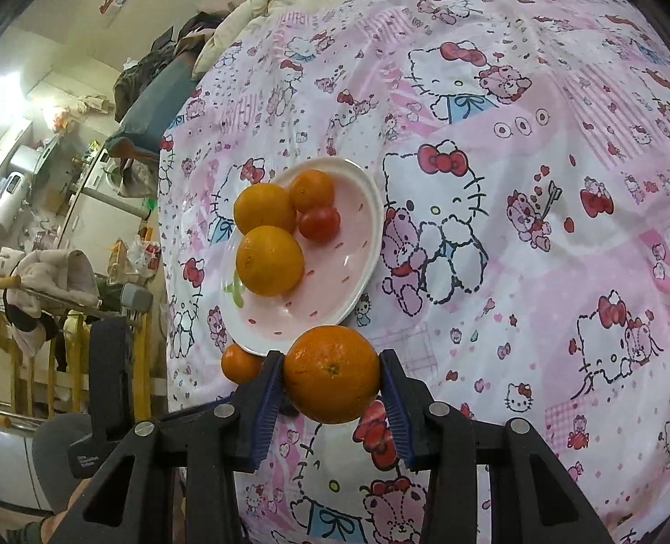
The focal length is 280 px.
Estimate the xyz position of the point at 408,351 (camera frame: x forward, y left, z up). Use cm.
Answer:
(17.8, -5.0, -5.3)

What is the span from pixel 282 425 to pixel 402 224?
19.5 cm

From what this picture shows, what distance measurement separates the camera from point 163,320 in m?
1.44

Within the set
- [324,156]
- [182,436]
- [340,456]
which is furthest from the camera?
[324,156]

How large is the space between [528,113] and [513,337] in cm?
18.2

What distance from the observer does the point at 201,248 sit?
0.35 m

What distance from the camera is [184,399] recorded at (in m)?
0.28

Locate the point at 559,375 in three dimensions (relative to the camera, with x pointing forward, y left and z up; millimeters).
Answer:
(111, -127, -56)

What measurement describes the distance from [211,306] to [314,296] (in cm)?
14.6

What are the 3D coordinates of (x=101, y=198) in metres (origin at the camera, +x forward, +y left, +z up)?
(1.849, 2.166, 0.724)

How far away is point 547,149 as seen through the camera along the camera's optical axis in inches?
5.87

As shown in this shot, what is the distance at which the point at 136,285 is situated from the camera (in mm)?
1670

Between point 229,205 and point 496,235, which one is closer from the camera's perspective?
point 496,235

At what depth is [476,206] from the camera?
17.6cm

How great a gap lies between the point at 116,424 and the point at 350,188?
257 mm

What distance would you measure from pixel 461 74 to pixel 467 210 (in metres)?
0.17

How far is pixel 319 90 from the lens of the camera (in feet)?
1.10

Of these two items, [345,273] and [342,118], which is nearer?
[345,273]

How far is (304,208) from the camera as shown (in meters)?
0.26

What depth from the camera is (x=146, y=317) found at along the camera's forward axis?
4.218 ft

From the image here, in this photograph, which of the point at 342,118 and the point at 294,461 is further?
the point at 342,118

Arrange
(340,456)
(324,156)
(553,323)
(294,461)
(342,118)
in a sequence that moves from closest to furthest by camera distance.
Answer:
(553,323)
(340,456)
(294,461)
(324,156)
(342,118)

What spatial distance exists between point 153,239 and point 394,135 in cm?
235.6
